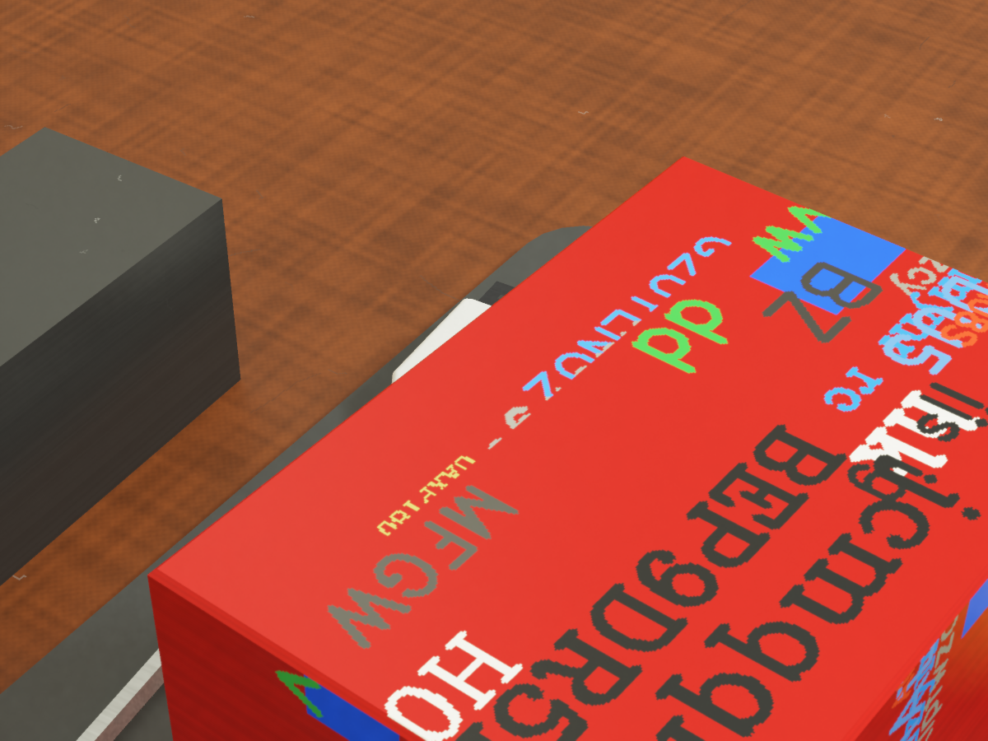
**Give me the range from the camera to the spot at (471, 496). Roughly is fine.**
219 mm.

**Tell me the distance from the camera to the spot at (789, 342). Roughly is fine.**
The depth is 240 mm.

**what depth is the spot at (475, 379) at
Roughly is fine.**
Estimated at 235 mm.

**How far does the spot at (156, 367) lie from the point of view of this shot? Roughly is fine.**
It's 348 mm away.

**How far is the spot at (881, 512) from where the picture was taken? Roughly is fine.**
Around 217 mm.

